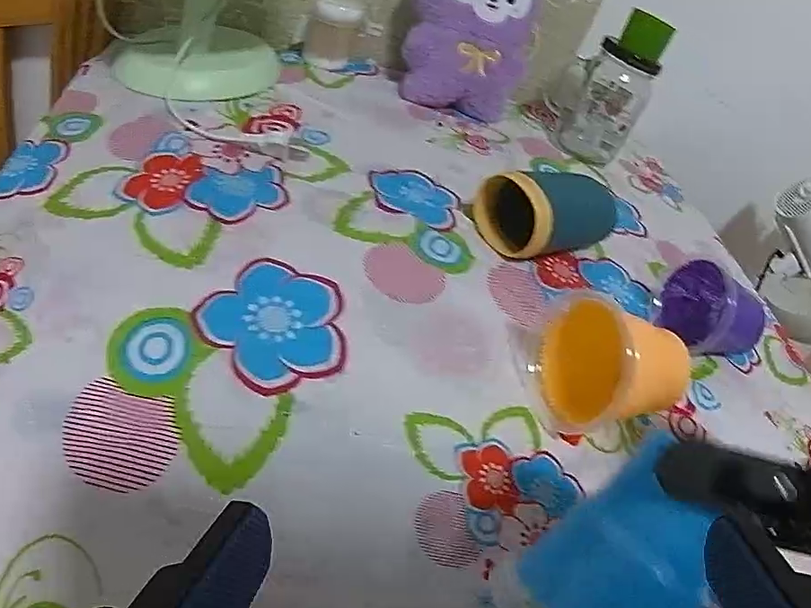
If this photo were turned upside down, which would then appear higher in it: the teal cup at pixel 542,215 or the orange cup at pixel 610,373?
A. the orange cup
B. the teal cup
A

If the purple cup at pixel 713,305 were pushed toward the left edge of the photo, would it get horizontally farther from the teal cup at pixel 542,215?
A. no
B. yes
A

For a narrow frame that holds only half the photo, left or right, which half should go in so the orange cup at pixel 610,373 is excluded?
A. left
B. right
A

